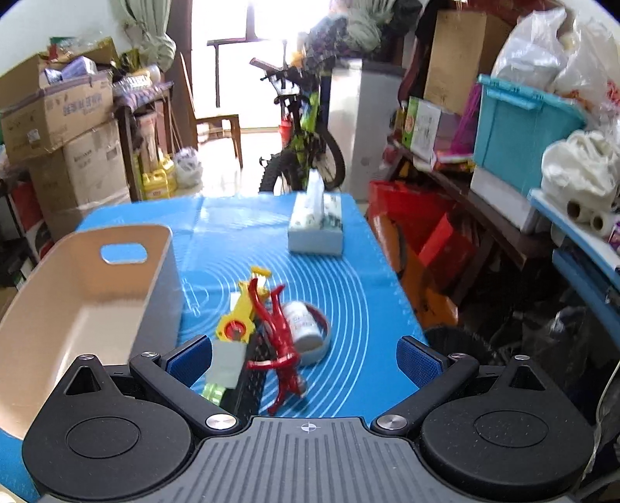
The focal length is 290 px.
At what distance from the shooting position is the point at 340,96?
1.58m

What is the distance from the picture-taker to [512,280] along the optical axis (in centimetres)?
71.2

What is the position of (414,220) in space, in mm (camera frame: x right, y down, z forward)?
(423, -208, 1090)

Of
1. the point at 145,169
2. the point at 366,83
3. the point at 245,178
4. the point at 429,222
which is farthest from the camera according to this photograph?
the point at 245,178

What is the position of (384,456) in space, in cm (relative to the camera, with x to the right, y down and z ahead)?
(1.5, 3.6, 4.7)

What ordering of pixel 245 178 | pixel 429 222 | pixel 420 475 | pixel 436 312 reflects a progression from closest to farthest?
pixel 420 475 < pixel 436 312 < pixel 429 222 < pixel 245 178

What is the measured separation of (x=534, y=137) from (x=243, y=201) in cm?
72.1

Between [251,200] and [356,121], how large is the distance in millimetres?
1030

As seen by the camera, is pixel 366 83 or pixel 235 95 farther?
pixel 235 95

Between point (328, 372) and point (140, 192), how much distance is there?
4.856 ft

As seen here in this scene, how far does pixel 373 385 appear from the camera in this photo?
1.021ft

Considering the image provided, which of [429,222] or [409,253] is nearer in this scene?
[409,253]

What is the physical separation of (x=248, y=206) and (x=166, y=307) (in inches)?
14.97

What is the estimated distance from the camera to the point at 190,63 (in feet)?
5.66

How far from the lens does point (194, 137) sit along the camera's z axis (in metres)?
1.84

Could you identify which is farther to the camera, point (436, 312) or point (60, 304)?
point (436, 312)

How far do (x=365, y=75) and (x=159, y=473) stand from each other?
1574 millimetres

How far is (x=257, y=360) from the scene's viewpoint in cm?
29.3

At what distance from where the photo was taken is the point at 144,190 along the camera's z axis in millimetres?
1395

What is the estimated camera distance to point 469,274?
741mm

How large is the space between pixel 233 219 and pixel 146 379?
0.54 metres

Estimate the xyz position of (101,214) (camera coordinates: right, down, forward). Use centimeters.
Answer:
(-52.7, -14.8, 59.2)

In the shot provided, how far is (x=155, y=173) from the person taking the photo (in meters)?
1.43
